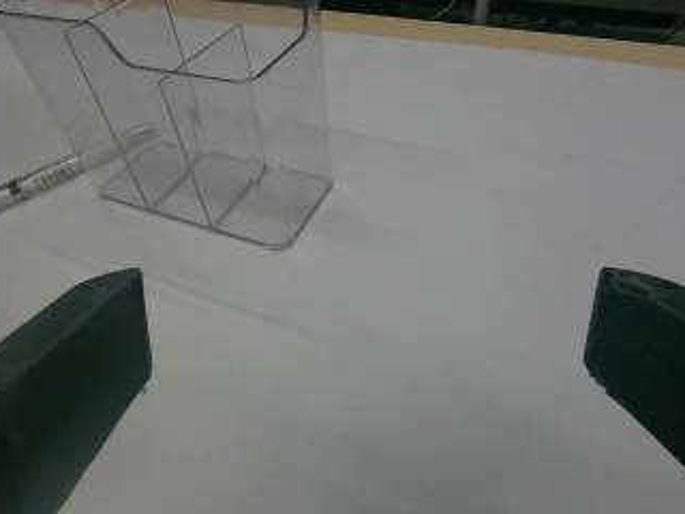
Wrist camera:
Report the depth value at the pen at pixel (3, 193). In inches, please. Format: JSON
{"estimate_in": 10}
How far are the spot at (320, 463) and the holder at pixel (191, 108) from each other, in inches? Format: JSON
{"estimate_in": 5}
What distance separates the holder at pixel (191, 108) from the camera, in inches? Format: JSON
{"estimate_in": 7}
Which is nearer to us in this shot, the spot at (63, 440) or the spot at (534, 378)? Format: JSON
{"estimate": "spot at (63, 440)"}
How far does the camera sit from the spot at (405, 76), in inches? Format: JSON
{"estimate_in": 13}
